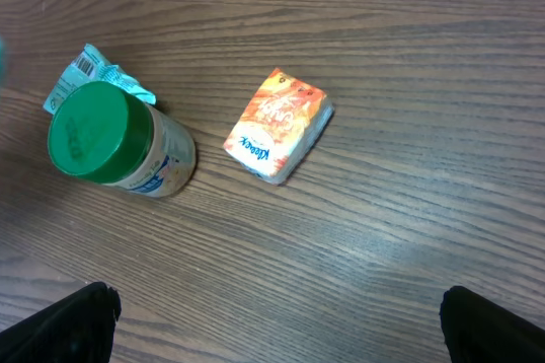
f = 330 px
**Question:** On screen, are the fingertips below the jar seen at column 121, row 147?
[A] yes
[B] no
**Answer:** [A]

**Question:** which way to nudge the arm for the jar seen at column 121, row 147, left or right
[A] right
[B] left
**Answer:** [B]

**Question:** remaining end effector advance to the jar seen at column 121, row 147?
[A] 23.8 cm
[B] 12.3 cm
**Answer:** [B]

